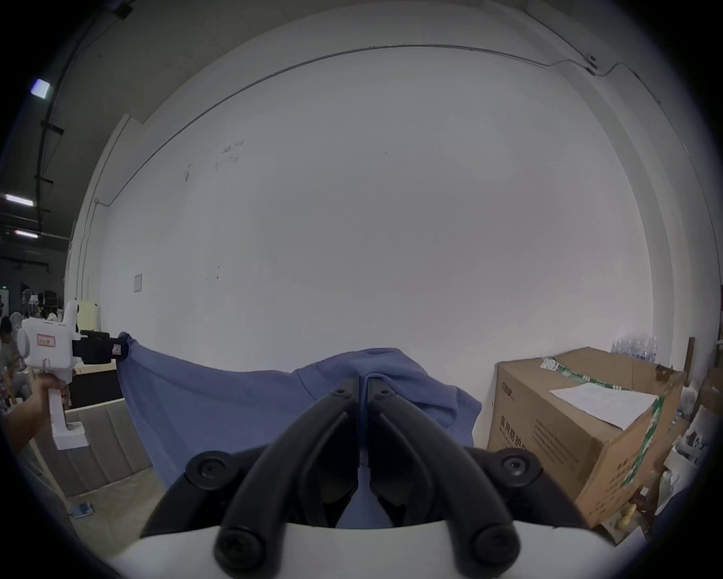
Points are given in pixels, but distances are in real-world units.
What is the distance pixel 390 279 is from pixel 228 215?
3.201ft

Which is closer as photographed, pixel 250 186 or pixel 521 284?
pixel 521 284

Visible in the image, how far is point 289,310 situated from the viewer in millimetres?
912

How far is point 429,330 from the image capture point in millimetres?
794

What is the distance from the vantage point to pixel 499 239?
752 millimetres

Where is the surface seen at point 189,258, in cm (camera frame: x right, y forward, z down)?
(-109.8, 108.4, -20.3)

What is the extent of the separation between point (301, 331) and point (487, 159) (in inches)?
45.99

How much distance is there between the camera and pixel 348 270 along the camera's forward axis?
0.871 metres

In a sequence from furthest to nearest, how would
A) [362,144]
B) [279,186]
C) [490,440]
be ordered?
[279,186], [362,144], [490,440]

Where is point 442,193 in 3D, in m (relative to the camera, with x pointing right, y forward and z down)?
(0.345, 0.811, -0.411)

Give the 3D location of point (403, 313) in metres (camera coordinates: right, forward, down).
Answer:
(0.166, 0.818, 0.091)

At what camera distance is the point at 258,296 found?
95.0 centimetres

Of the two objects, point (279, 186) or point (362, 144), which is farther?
point (279, 186)

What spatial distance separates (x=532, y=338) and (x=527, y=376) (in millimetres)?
237

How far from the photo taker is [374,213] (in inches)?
33.96

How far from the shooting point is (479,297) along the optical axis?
2.495 feet

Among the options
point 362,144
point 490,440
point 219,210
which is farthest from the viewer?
point 219,210

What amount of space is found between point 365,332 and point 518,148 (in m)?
1.187

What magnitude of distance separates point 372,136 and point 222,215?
0.939m

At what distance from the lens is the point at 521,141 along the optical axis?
728 millimetres

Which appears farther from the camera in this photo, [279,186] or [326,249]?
[279,186]

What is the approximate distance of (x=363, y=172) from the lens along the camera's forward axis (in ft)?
2.901

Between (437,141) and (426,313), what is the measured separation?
808 mm
